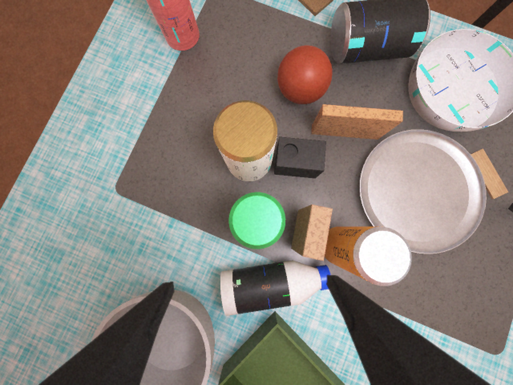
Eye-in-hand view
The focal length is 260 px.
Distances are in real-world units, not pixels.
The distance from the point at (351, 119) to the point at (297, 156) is 8 cm.
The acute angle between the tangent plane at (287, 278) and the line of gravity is 67°.
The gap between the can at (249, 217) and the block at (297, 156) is 5 cm.
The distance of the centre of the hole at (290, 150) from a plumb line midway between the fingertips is 13 cm.
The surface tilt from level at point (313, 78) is 36°.
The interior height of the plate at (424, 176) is 1 cm.
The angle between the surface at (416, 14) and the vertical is 75°.
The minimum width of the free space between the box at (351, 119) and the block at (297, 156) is 3 cm.
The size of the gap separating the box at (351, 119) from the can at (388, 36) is 8 cm.
